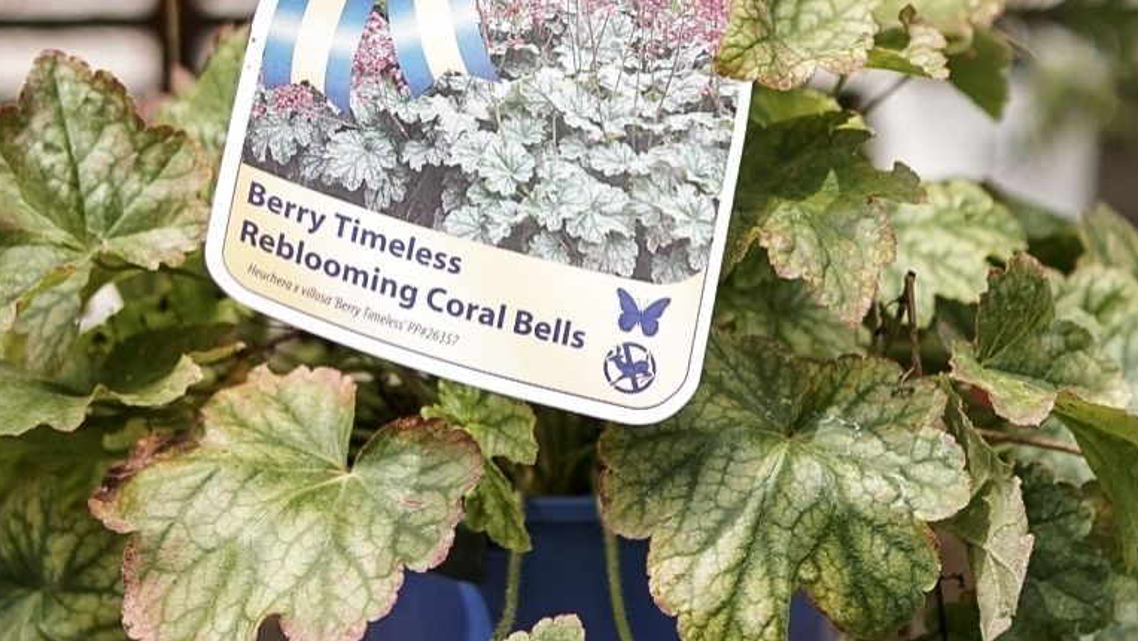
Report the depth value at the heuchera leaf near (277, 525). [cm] 57.2
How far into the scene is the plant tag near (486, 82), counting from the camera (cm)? 59.6
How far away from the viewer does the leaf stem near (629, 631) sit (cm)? 61.5
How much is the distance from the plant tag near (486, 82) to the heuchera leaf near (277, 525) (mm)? 95
